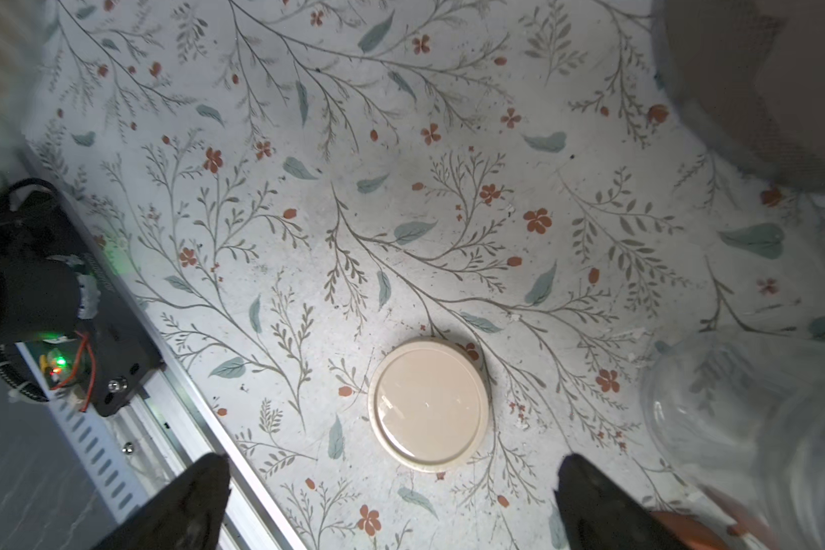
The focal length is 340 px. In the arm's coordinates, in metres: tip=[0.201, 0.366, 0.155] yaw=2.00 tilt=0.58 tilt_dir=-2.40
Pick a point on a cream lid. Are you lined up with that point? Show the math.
Cream lid: pixel (429, 411)
Where the gripper would land: (436, 383)
Error right in the image ≈ -0.005 m
Error up in the image ≈ -0.016 m
Image right, in the arm's axes = (cos(yaw), sin(yaw)) = (cos(2.00), sin(2.00)) = (-0.416, 0.909)
Image up, in the arm's axes = (-sin(yaw), cos(yaw)) = (-0.909, -0.416)
Move = error right · image right + error up · image up = -0.005 · (-0.416, 0.909) + (-0.016) · (-0.909, -0.416) = (0.017, 0.002) m
Goal = tip + move = (0.201, 0.366) + (0.017, 0.002) = (0.218, 0.368) m
Distance to move = √(0.017² + 0.002²) = 0.017 m
Lined up (within 0.02 m)? 0.017 < 0.02, so yes
